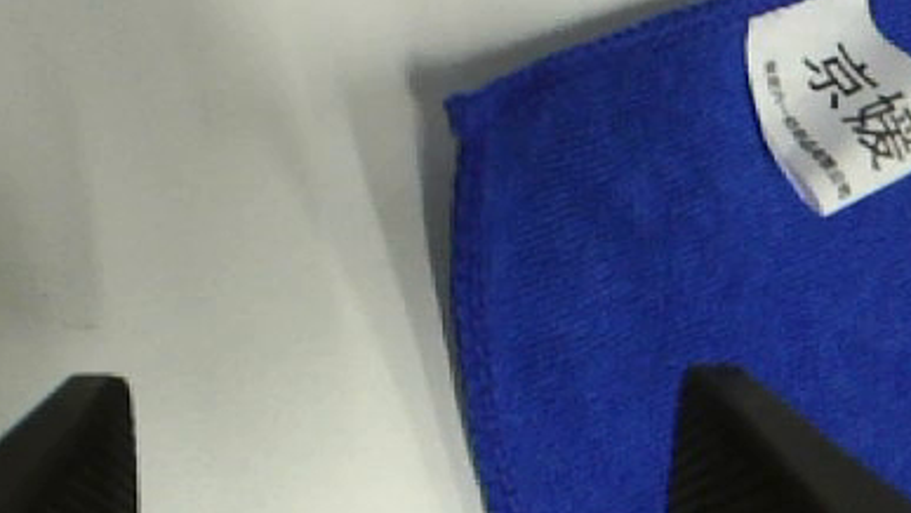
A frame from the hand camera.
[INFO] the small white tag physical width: 2.5 cm.
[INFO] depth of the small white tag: 17.5 cm.
